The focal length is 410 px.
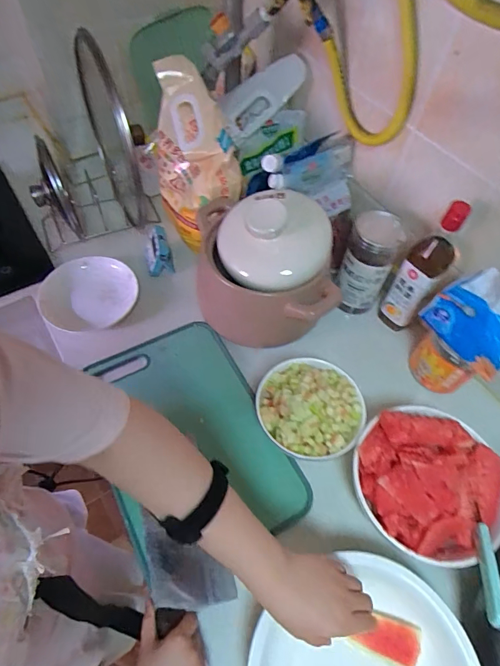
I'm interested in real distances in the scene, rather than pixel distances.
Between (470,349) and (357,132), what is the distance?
435 millimetres

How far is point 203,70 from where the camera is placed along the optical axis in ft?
2.379

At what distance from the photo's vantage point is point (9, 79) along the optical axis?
1.028 metres

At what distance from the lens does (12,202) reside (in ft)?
2.990

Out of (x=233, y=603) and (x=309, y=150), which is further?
(x=309, y=150)

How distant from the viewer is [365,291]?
2.329 feet

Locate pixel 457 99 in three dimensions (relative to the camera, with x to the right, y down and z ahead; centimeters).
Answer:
(27.5, -31.0, 55.0)

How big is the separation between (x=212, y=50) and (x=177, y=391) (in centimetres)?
58.1

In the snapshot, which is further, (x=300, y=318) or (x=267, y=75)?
(x=267, y=75)

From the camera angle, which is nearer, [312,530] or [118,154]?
[312,530]

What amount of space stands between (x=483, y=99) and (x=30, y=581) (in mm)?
719

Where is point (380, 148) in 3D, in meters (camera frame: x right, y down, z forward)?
(0.216, -0.304, 0.683)

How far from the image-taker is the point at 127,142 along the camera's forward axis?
0.653 metres

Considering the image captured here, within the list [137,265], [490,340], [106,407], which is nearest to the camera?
[106,407]

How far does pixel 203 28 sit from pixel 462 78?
431 millimetres

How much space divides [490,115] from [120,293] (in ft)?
2.051

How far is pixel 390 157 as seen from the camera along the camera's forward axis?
0.678 m

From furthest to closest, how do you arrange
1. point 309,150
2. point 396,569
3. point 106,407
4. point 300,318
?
1. point 309,150
2. point 300,318
3. point 396,569
4. point 106,407

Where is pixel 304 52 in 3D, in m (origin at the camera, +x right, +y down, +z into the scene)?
(0.092, -0.478, 0.705)

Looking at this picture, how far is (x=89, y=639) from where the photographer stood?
488 millimetres

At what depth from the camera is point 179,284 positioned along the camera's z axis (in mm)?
792

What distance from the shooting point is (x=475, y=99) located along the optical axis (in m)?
0.531

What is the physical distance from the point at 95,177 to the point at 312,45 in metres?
0.523
